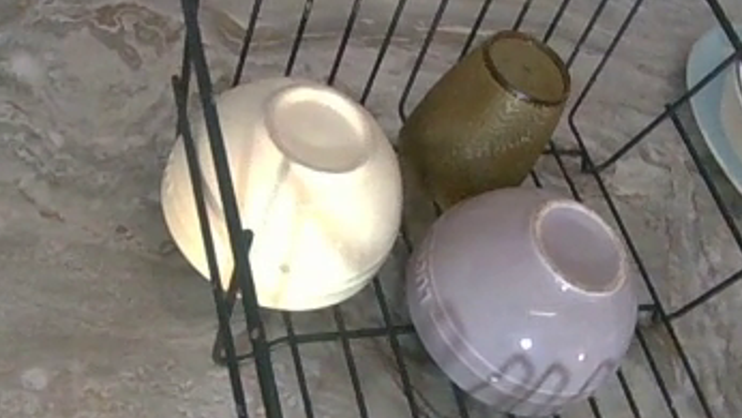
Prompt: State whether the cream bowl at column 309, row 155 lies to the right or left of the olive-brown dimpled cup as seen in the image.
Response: left

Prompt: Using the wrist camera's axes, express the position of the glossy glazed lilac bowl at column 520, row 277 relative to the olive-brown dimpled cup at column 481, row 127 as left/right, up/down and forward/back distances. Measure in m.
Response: 0.008 m right, 0.072 m down, 0.049 m back

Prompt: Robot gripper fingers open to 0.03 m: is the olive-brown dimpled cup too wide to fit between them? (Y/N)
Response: Y

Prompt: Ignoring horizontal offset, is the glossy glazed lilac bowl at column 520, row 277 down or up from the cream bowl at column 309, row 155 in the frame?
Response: down

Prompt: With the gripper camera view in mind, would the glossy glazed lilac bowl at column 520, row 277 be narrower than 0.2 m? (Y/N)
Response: Y

